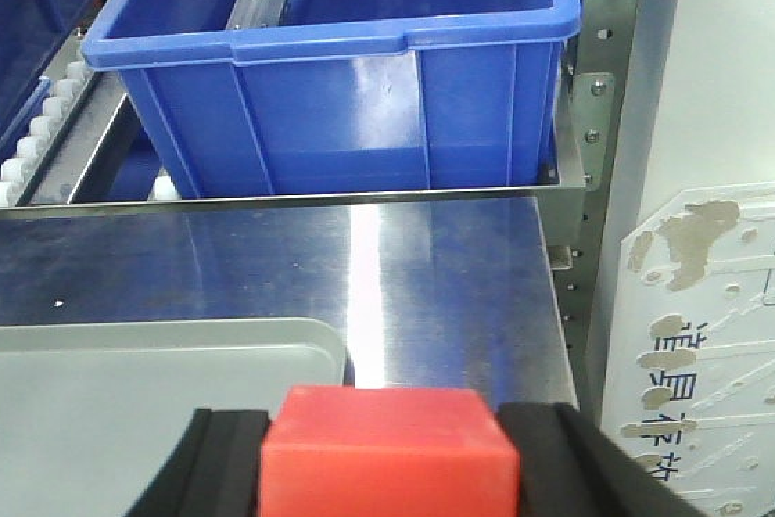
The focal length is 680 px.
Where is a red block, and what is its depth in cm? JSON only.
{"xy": [383, 505], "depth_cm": 8.9}
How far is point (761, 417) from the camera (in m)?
1.03
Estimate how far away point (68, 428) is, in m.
0.42
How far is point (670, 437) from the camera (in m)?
1.06
